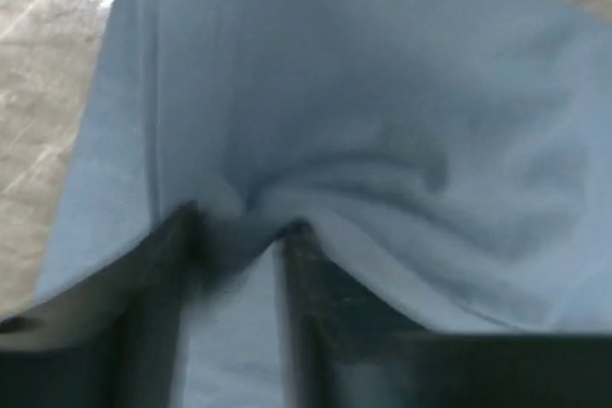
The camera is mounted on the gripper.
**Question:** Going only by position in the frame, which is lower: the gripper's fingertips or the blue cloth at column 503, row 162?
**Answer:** The gripper's fingertips.

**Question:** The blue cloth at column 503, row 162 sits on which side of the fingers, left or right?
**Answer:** Right.

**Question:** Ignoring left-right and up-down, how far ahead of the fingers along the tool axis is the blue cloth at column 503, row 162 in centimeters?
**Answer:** ~4.3 cm.

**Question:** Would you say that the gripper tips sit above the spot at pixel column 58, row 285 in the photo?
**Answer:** Yes.

